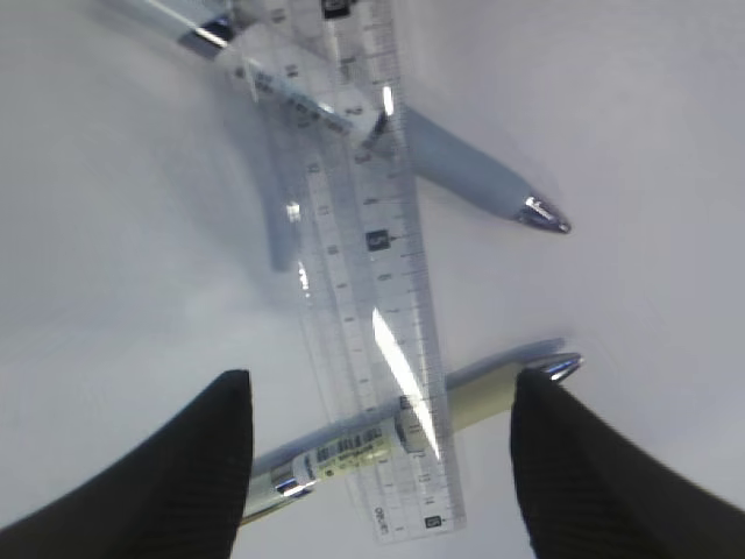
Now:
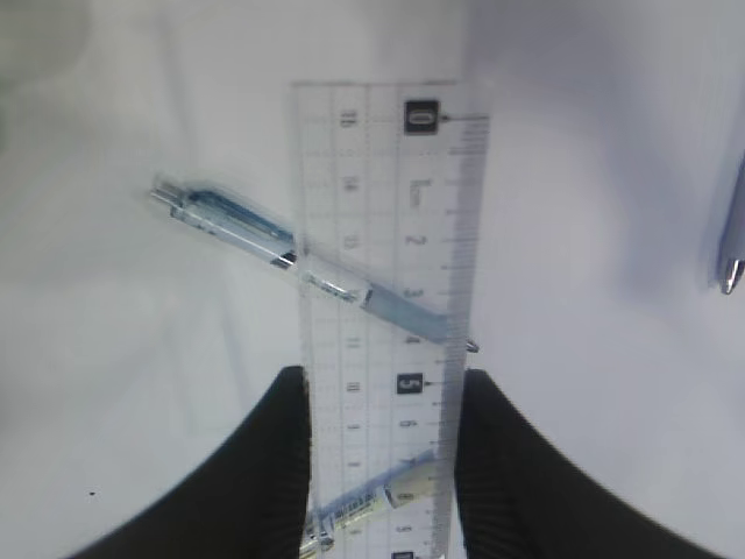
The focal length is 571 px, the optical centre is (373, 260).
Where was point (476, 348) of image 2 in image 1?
[562, 224]
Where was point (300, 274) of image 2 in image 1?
[245, 68]
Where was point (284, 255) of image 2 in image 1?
[206, 26]
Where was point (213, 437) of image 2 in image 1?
[103, 355]
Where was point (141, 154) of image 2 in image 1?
out of view
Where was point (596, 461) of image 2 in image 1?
[710, 397]
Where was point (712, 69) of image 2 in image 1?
out of view
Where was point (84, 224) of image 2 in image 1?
out of view
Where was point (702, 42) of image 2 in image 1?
out of view
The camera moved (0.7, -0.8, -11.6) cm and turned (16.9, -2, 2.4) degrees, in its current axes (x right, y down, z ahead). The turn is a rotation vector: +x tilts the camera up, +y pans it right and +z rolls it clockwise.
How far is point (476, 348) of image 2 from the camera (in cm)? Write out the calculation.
In image 1: (562, 224)
Lens distortion: small
With the camera's turn undone = (562, 224) rotated by (-16.9, 2, -2.4) degrees = (591, 387)
Disparity in x = 591 - 476 = 115 px
Pixels from centre = 591 - 373 = 218 px
Depth = (focal length × move right - pixels from centre × move ahead) / disparity = (571 × 0.7 - 218 × (-11.6)) / 115 = (399.7 - (-2528.8)) / 115 = 2928.5 / 115 = 25.5 cm
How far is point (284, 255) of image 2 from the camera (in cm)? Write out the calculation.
In image 1: (206, 26)
Lens distortion: small
With the camera's turn undone = (206, 26) rotated by (-16.9, 2, -2.4) degrees = (233, 213)
Disparity in x = 233 - 284 = -51 px
Pixels from centre = 233 - 373 = -140 px
Depth = (focal length × move right - pixels from centre × move ahead) / disparity = (571 × 0.7 - (-140) × (-11.6)) / (-51) = (399.7 - 1624) / (-51) = -1224.3 / (-51) = 24.0 cm
